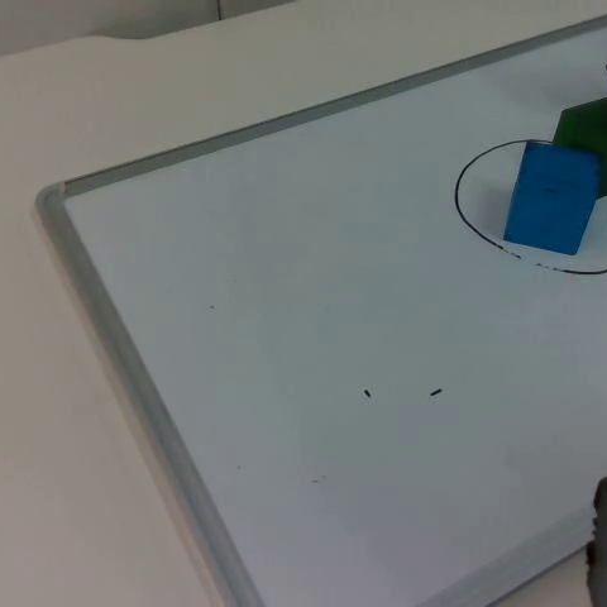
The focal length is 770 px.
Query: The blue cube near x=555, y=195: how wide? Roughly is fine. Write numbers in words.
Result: five centimetres
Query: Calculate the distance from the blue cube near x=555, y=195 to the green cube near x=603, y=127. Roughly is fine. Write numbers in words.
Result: eight centimetres
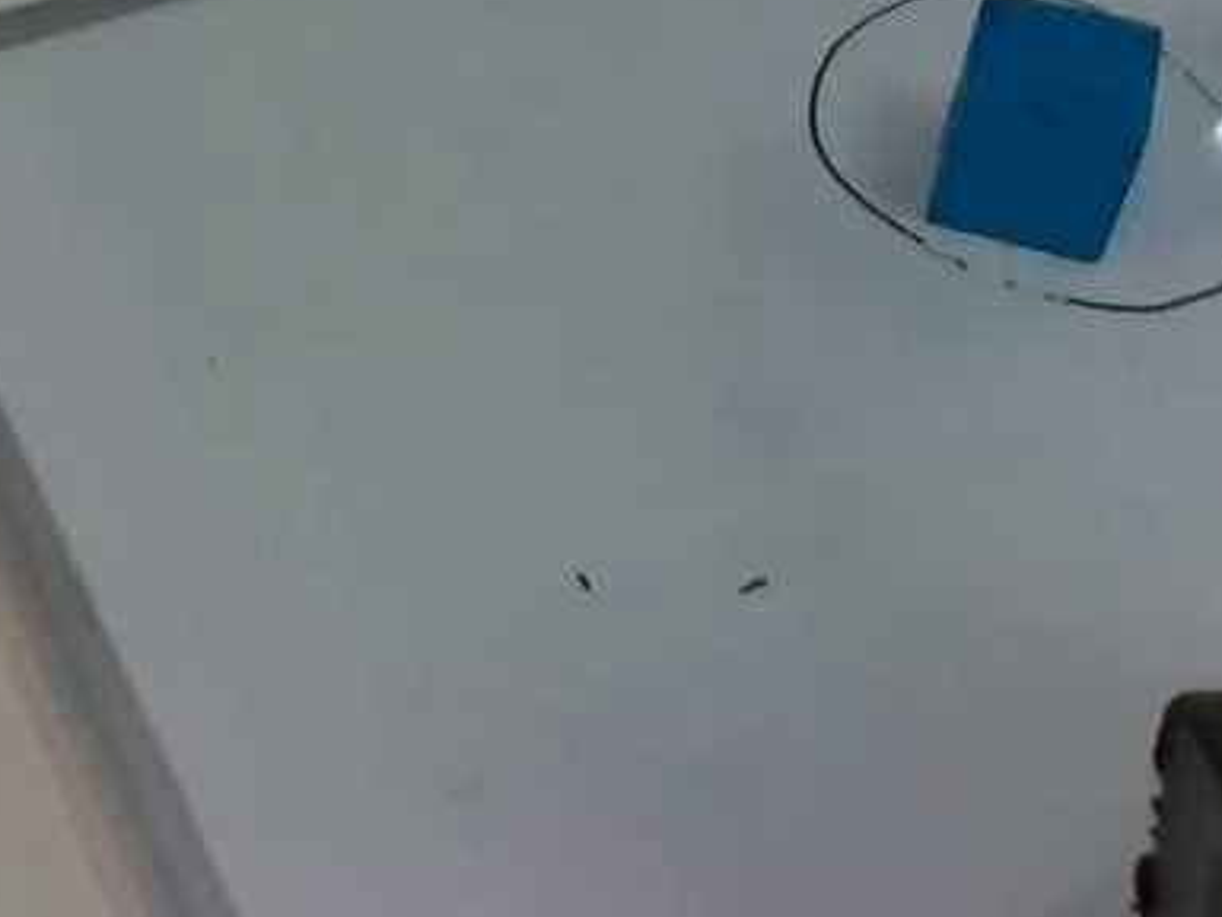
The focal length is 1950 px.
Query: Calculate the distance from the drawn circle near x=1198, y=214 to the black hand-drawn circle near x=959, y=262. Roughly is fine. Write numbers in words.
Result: eight centimetres
